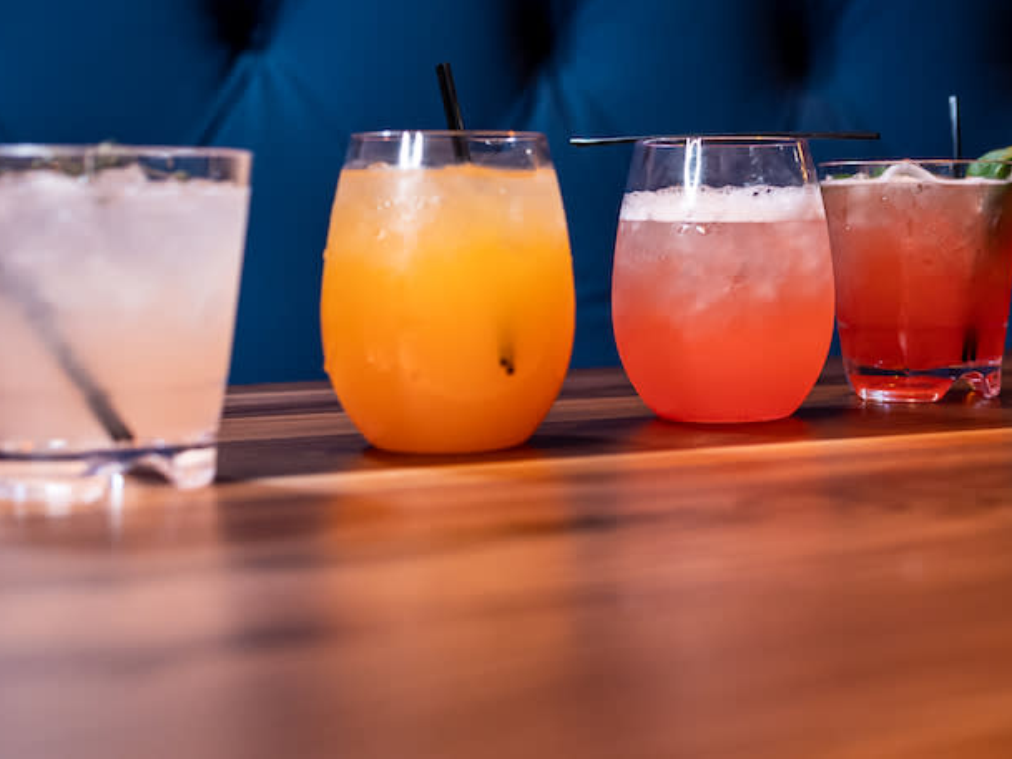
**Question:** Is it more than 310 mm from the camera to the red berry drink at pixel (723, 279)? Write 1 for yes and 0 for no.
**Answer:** 1

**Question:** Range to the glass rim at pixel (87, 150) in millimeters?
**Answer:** Its depth is about 608 mm.

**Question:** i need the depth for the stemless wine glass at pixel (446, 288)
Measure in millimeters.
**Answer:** Roughly 679 mm from the viewpoint.

